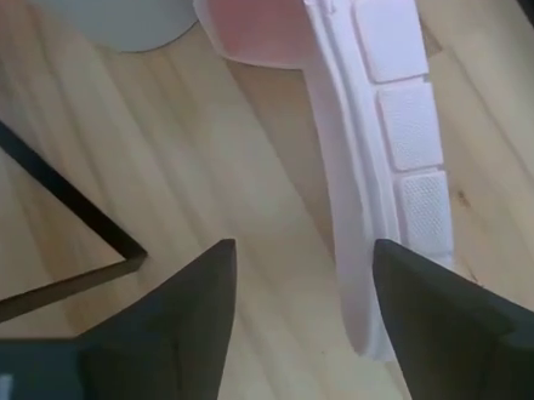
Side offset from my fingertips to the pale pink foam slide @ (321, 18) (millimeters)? 2 right
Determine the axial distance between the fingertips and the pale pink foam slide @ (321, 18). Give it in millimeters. 21
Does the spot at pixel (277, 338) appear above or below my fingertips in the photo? below
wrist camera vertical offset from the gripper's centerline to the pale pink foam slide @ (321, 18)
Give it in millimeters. 61 up
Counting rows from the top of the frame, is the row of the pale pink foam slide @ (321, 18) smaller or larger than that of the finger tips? smaller
